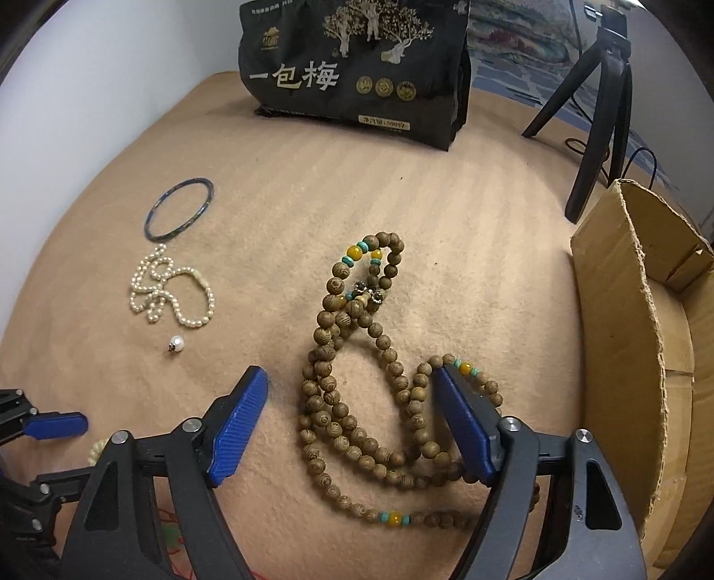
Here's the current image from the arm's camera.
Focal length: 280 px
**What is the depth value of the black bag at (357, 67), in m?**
0.170 m.

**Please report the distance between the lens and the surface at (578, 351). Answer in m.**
0.109 m.

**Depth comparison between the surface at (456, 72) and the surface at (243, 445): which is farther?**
The surface at (456, 72).

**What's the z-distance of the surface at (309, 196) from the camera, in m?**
0.173 m.

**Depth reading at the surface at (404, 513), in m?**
0.084 m.

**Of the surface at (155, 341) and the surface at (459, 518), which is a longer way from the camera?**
The surface at (155, 341).

